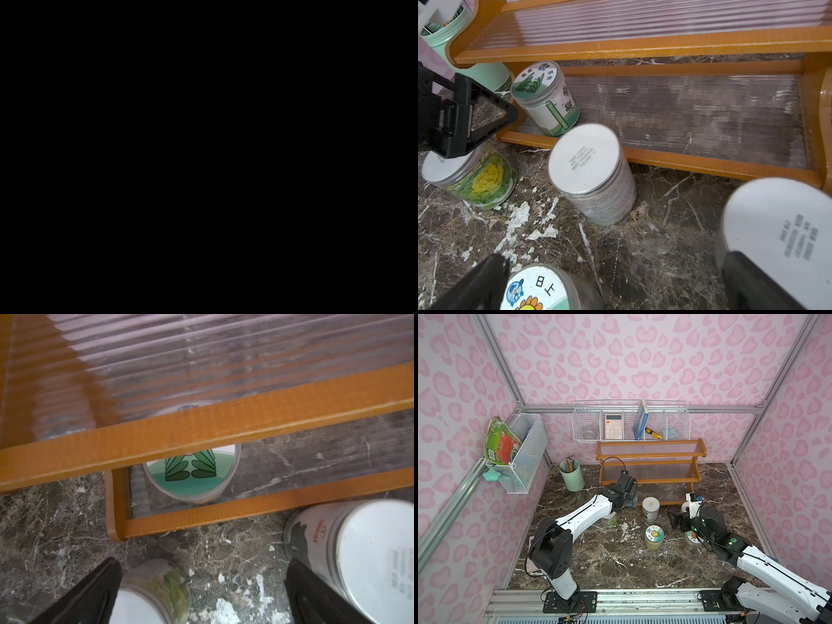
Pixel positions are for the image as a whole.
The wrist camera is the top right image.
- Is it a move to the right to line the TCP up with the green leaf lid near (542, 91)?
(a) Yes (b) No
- b
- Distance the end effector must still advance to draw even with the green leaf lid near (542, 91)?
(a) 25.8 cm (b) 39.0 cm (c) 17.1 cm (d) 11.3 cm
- a
